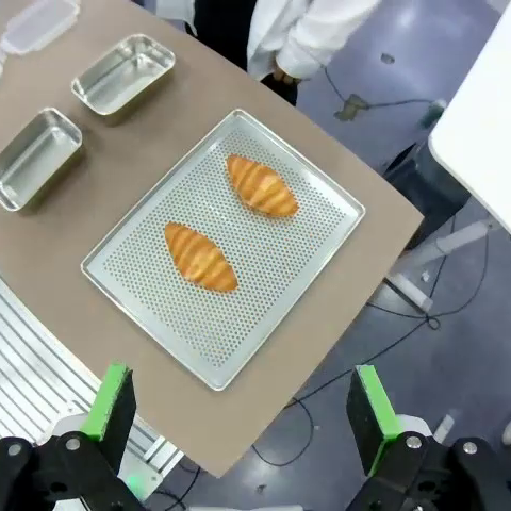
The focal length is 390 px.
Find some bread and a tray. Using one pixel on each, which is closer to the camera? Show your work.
Bread: pixel (200, 256), depth: about 58.4 cm
Tray: pixel (307, 246), depth: about 65.1 cm
Depths: 58.4 < 65.1
Closer: bread
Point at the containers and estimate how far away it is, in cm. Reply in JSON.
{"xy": [32, 158], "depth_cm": 63.9}
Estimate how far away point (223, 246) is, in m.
0.639
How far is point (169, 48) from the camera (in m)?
0.714
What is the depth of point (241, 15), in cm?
70.8
